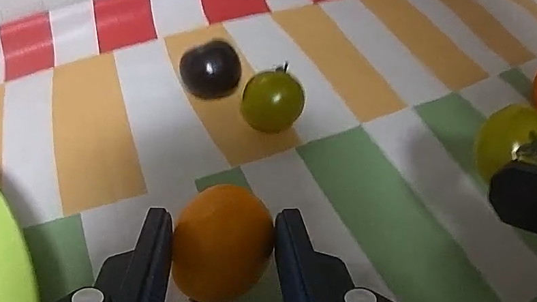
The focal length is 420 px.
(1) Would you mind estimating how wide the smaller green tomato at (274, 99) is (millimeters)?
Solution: 31 millimeters.
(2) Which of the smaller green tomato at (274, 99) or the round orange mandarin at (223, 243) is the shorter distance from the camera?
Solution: The round orange mandarin.
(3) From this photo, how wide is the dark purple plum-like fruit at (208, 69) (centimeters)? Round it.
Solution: 3 centimeters.
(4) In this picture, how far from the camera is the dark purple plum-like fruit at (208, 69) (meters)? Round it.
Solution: 0.20 meters.
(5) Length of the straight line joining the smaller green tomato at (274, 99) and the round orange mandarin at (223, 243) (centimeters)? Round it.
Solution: 9 centimeters.
